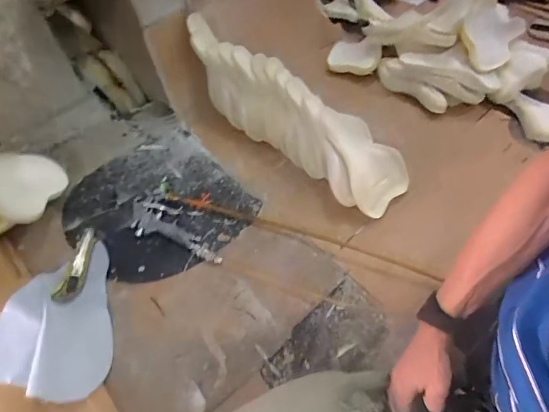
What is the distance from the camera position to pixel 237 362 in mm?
663

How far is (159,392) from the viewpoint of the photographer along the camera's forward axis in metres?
0.63

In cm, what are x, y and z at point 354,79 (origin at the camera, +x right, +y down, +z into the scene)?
(22.2, -35.3, 108.4)

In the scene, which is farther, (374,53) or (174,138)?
(374,53)

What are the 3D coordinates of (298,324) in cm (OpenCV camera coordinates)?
(4.4, 21.4, 70.5)

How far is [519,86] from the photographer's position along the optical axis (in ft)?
3.25

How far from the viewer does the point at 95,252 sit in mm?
760

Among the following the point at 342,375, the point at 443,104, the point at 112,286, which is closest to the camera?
the point at 342,375

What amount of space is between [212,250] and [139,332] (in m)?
0.20

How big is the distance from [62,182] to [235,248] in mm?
382

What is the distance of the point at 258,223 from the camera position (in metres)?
0.82

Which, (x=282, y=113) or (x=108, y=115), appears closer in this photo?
(x=282, y=113)

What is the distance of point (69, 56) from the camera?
0.91 m

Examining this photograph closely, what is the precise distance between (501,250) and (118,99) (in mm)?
944

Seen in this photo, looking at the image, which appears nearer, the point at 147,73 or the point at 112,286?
the point at 112,286

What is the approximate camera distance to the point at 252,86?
863 millimetres

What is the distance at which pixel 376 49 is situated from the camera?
1088mm

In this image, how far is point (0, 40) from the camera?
30.59 inches

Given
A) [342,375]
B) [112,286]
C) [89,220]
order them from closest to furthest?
1. [342,375]
2. [112,286]
3. [89,220]

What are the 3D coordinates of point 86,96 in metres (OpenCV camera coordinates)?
(-0.475, -0.277, 0.977)

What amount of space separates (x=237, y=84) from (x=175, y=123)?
21.8 cm

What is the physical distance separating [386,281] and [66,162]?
0.78m

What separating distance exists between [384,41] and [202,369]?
0.96m
